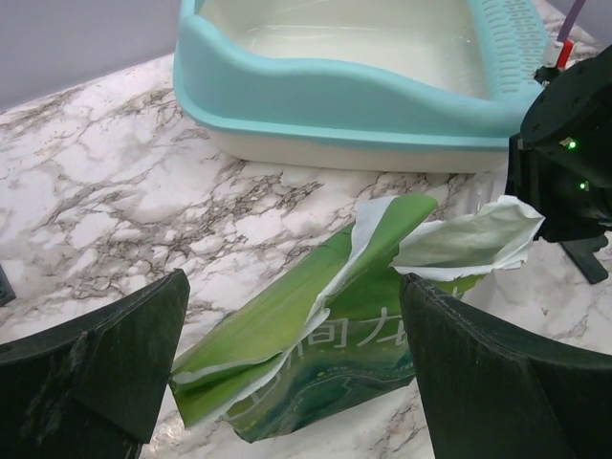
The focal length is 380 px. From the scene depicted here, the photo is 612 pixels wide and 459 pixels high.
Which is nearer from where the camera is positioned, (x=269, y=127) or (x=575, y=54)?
(x=269, y=127)

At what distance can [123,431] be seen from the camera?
100 millimetres

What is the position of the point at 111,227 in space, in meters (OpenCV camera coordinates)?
(-0.244, -0.009, 0.461)

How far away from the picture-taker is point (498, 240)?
0.24 meters

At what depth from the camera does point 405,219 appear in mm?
158

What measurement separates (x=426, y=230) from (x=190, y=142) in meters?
0.40

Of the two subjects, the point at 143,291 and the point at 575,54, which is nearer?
the point at 143,291

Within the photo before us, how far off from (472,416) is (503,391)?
0.02m

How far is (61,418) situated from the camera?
75mm

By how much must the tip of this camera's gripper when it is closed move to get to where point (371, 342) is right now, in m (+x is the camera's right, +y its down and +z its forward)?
(0.046, 0.051, 0.089)

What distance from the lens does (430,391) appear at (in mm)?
114

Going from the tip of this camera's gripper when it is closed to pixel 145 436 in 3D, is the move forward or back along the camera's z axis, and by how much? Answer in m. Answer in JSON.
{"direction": "back", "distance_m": 0.036}

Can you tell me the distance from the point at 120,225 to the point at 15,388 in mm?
441

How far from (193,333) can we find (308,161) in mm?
247

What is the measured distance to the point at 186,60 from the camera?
38.7cm

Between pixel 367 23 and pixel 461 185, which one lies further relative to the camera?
pixel 367 23

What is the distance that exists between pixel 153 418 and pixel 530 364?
11.0 centimetres

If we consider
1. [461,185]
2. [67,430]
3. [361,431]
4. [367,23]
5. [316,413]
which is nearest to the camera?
[67,430]

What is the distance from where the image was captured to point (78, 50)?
53.4cm

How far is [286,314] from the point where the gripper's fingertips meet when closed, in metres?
0.02

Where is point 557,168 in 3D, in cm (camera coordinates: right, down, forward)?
(20.2, -5.3, 30.2)

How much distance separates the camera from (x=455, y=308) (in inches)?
4.09

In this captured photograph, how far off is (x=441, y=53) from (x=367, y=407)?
0.54 meters

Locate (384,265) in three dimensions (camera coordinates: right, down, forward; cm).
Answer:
(3.9, 1.6, 19.3)

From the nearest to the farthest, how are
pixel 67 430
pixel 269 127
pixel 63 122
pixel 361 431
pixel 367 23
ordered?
pixel 67 430 → pixel 361 431 → pixel 269 127 → pixel 63 122 → pixel 367 23

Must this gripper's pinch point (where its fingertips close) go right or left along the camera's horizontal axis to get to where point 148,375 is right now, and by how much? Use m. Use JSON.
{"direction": "left", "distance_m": 0.043}

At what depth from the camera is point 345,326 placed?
22.4 cm
